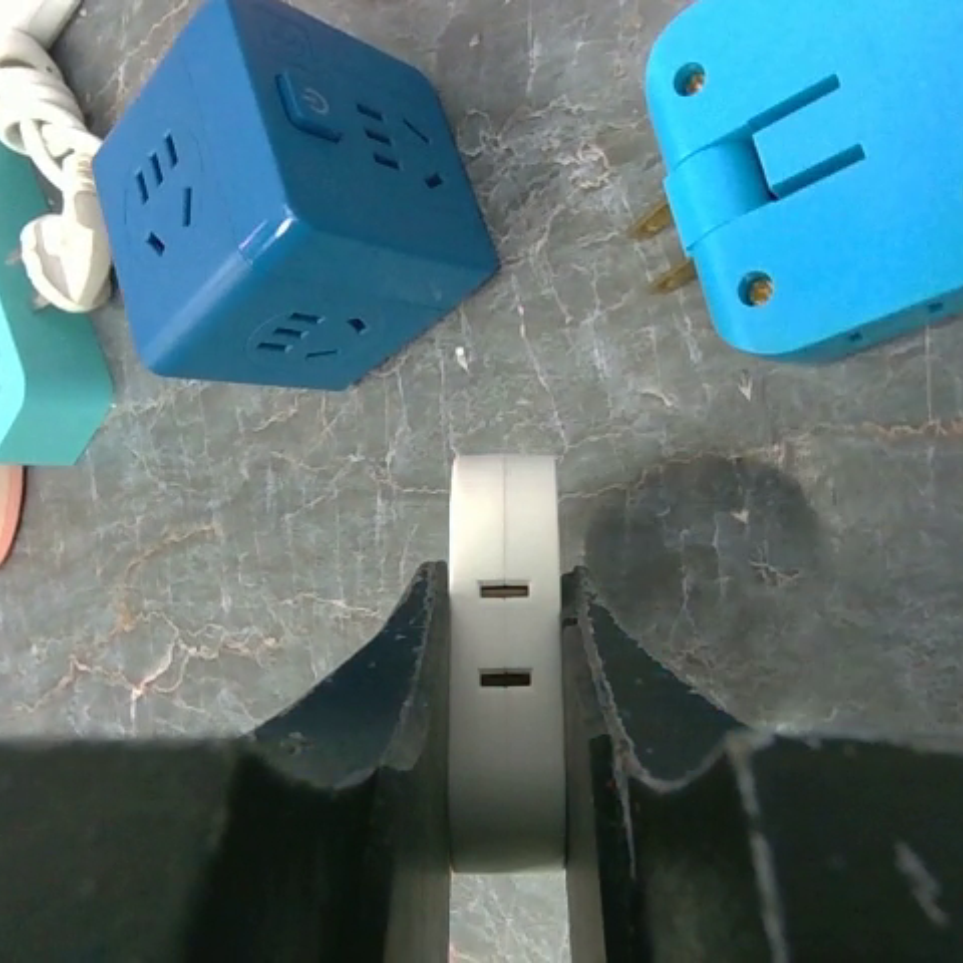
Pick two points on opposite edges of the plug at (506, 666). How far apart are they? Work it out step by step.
Physical size ≈ 5.9 cm
Endpoints: (506, 456), (506, 871)
Apparent size = 871 - 456 = 415 px
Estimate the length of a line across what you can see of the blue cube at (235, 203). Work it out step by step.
Physical size ≈ 8.0 cm
Endpoints: (109, 233), (459, 151)
Apparent size = √((459 - 109)² + (233 - 151)²) = 359 px
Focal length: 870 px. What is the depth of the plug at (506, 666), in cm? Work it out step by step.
Distance from the camera = focal length × physical size / apparent size = 870 × 5.9 / 415 = 12.4 cm
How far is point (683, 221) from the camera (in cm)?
15.2
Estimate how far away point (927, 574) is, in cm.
14.5
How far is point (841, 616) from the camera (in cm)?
15.4
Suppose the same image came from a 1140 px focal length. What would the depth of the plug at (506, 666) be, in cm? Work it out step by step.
Distance from the camera = focal length × physical size / apparent size = 1140 × 5.9 / 415 = 16.2 cm
